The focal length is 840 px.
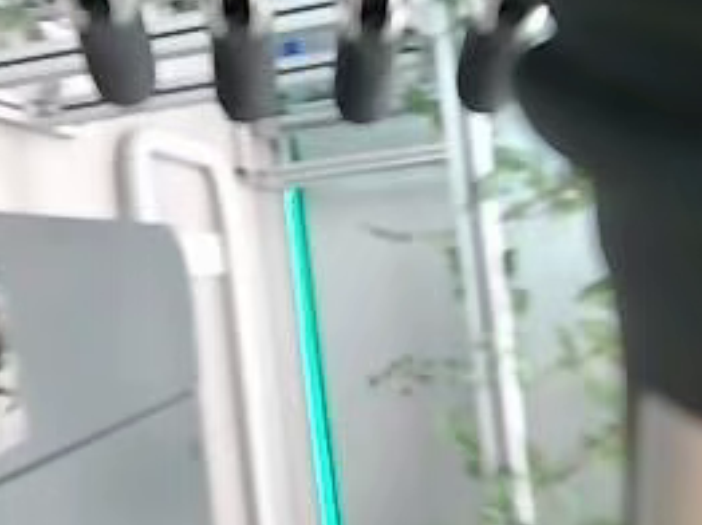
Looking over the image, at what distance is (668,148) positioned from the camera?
0.207ft

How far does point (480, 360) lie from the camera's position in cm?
85.2

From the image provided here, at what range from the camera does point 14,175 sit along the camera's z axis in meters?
1.195

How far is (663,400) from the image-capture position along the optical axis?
7.4cm

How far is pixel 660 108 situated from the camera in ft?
0.207

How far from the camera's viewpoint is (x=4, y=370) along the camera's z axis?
1.422 feet

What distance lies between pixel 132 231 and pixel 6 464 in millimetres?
229

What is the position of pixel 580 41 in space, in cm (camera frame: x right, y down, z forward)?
(1.8, -1.7, 6.8)

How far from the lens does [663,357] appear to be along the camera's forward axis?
0.238 feet

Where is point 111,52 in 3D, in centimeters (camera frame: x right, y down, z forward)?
(-4.3, -3.8, 15.6)

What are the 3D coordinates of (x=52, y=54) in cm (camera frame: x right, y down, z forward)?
(-36.9, -25.4, 106.7)

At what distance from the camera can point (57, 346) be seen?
490 millimetres

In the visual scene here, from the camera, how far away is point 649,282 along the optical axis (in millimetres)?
71
